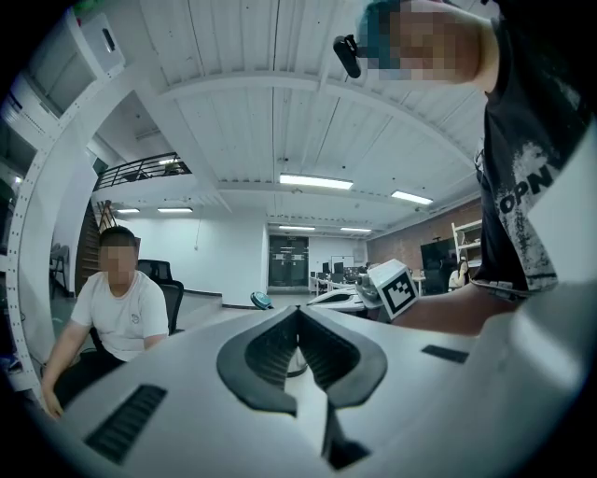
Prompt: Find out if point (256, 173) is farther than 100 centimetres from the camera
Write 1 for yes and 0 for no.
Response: 1

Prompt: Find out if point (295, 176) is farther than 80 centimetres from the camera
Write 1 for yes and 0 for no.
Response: 1

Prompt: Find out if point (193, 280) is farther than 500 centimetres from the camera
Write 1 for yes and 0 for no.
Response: 0

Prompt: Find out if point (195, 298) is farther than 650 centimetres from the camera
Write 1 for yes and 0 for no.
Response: 0

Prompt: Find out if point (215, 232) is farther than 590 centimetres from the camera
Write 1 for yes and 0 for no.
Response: 0

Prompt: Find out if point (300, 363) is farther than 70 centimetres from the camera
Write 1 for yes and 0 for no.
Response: 0

